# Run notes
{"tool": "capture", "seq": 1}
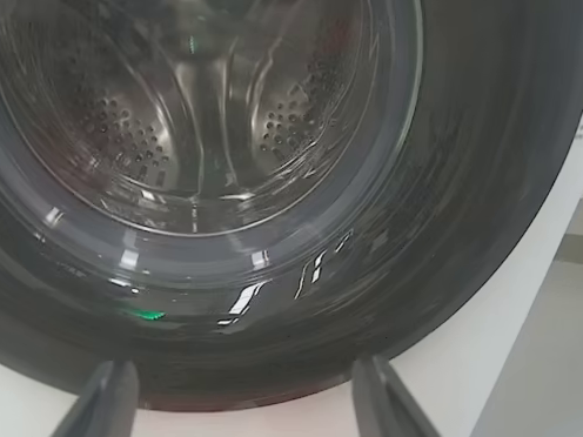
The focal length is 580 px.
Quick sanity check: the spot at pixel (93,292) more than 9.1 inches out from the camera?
Yes.
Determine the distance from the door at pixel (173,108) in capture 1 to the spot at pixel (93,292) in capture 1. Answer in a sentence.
Taking depth into account, the door at pixel (173,108) in capture 1 and the spot at pixel (93,292) in capture 1 are 6.0 inches apart.
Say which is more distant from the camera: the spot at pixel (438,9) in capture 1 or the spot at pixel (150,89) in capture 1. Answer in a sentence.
Between the spot at pixel (438,9) in capture 1 and the spot at pixel (150,89) in capture 1, the greater distance from the camera belongs to the spot at pixel (150,89) in capture 1.
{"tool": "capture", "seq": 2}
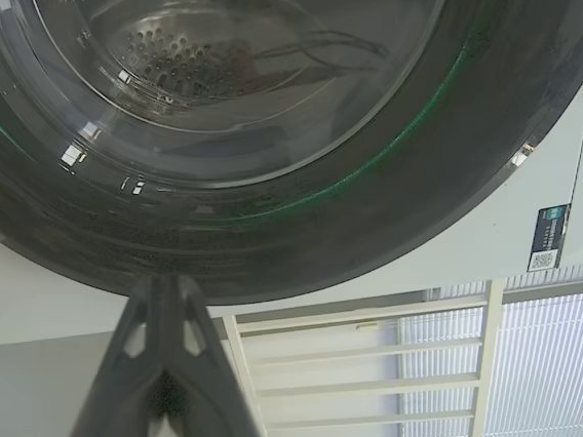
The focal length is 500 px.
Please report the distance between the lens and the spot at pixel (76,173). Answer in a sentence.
The estimated depth of the spot at pixel (76,173) from the camera is 14.4 inches.
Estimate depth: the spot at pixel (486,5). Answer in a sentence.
Along the camera's viewing axis, the spot at pixel (486,5) is 13.9 inches out.
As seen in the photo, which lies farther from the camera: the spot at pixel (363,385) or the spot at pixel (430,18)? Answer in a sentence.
Comparing how far the spot at pixel (363,385) and the spot at pixel (430,18) are from the camera, the farther is the spot at pixel (363,385).
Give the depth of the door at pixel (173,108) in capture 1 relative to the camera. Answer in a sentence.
The door at pixel (173,108) in capture 1 is at a depth of 17.5 inches.
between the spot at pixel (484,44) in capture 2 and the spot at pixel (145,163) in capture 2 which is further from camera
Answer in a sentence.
Of the spot at pixel (484,44) in capture 2 and the spot at pixel (145,163) in capture 2, the more remote from the camera is the spot at pixel (145,163) in capture 2.
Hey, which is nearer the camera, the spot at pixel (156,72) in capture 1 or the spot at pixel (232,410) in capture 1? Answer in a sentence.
Weighing the spot at pixel (156,72) in capture 1 against the spot at pixel (232,410) in capture 1 for camera distance, the nearer is the spot at pixel (156,72) in capture 1.
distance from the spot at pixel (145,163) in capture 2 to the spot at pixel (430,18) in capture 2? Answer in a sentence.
The spot at pixel (145,163) in capture 2 and the spot at pixel (430,18) in capture 2 sit about 9.2 inches from each other.
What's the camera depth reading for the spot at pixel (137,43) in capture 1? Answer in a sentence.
From where the picture was taken, the spot at pixel (137,43) in capture 1 is about 16.7 inches away.
